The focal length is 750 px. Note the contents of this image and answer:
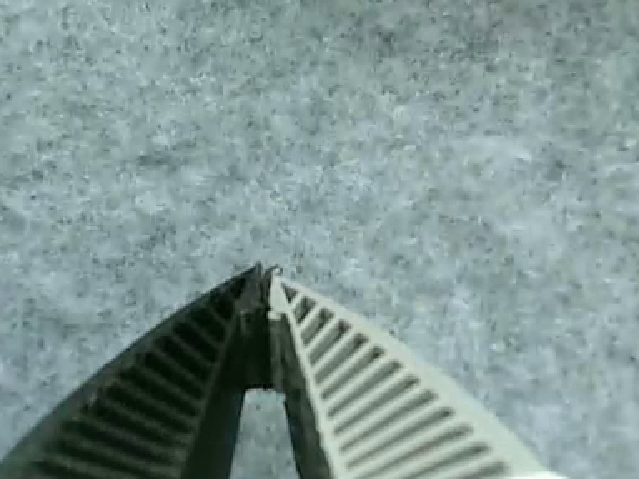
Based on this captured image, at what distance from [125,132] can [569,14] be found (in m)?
0.09

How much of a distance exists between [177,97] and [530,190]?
0.07 metres

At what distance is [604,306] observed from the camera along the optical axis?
135mm

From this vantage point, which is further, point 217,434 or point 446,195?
point 446,195

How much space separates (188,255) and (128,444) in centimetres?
5.5

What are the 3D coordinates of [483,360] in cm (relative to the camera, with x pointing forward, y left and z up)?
(13.6, -2.9, -2.1)

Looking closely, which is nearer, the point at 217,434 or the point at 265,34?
the point at 217,434

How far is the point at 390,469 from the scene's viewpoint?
8.4cm

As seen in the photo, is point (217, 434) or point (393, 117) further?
point (393, 117)

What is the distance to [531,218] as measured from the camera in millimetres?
136

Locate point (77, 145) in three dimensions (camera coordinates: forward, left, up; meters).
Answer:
(0.142, 0.046, 0.018)

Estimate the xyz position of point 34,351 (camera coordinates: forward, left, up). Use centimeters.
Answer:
(14.2, 5.3, -2.1)

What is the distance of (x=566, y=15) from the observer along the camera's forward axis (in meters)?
0.14

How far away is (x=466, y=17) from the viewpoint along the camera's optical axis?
5.42 inches

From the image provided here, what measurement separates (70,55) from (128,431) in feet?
0.27

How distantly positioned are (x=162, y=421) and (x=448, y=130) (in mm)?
75

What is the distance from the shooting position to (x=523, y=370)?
136mm

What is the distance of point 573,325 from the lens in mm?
136

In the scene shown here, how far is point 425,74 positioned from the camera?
0.453ft

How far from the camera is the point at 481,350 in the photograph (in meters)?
0.14
